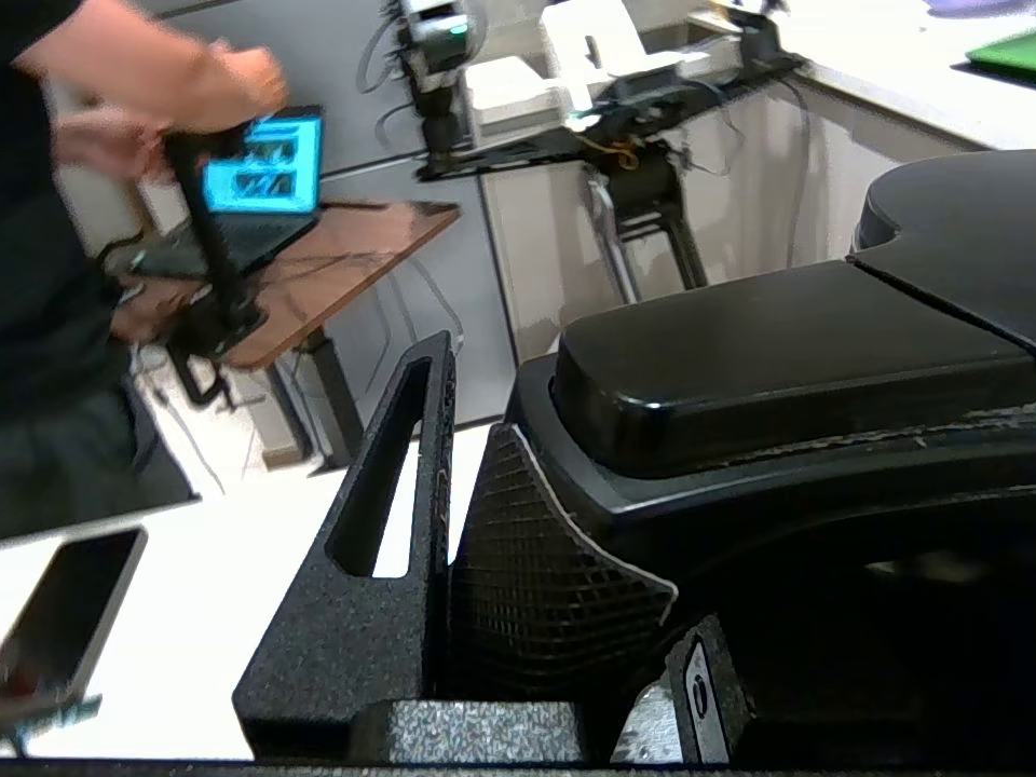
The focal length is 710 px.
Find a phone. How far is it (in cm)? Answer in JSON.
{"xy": [31, 686], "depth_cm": 46.9}
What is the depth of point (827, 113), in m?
1.400
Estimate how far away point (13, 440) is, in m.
0.688
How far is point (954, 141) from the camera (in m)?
1.078
